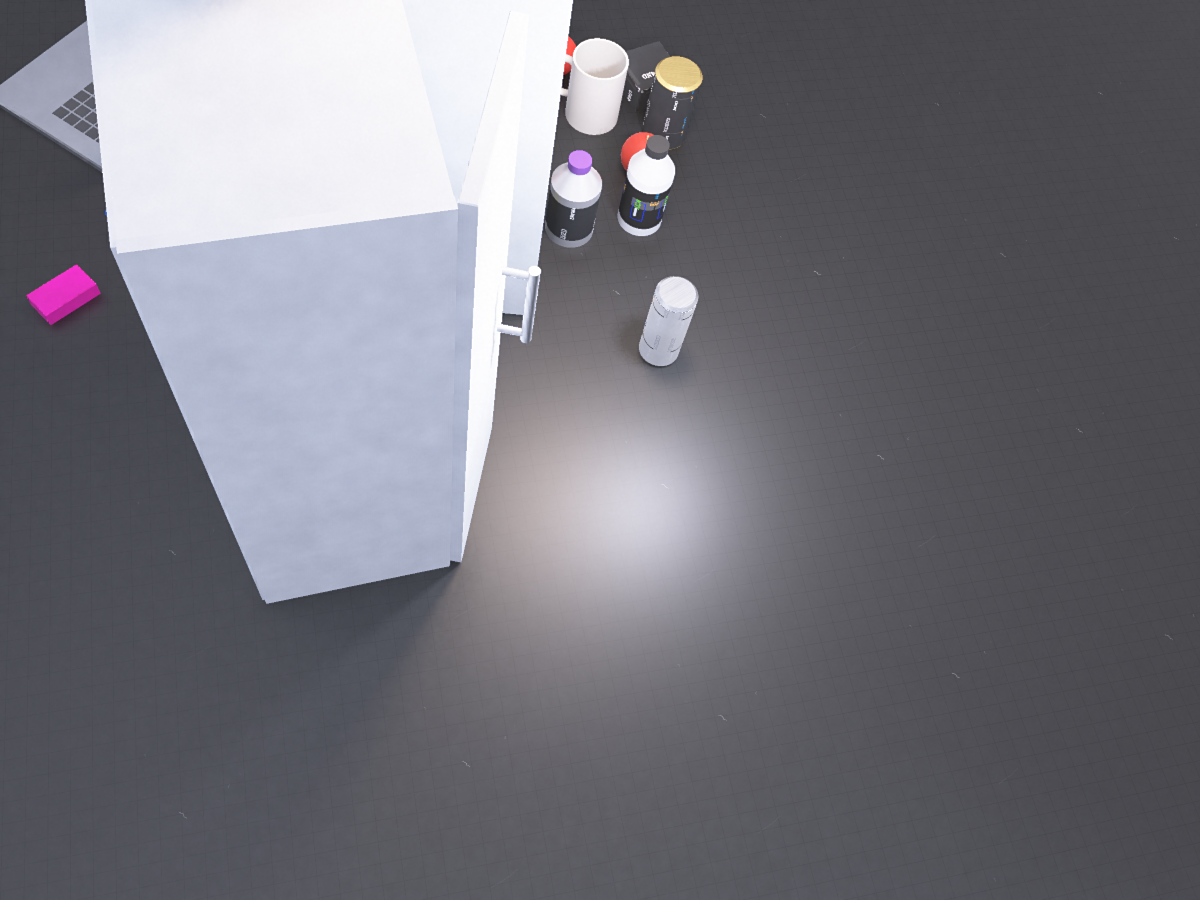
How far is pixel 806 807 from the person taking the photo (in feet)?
3.98

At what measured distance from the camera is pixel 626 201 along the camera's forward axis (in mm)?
1495

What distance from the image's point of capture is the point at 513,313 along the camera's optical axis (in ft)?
4.75

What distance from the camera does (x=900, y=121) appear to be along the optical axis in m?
1.70

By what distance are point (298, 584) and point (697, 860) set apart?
1.715 feet

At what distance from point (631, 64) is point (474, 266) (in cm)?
96.5

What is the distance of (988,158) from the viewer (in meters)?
1.69

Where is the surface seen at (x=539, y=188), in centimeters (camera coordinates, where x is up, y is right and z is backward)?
(29.0, -6.7, -122.8)

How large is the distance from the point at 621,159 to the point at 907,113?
483mm

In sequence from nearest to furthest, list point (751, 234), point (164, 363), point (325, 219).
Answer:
1. point (325, 219)
2. point (164, 363)
3. point (751, 234)

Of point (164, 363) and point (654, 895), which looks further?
point (654, 895)

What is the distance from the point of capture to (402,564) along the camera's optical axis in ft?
4.07

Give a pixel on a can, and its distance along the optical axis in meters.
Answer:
(668, 320), 1.347 meters

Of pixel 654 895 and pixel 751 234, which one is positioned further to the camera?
pixel 751 234

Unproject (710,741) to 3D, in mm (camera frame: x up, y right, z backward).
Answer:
(-325, 123, -1233)

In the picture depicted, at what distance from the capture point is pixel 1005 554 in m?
1.39

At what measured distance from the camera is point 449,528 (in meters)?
1.19

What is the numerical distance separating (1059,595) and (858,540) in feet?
0.85
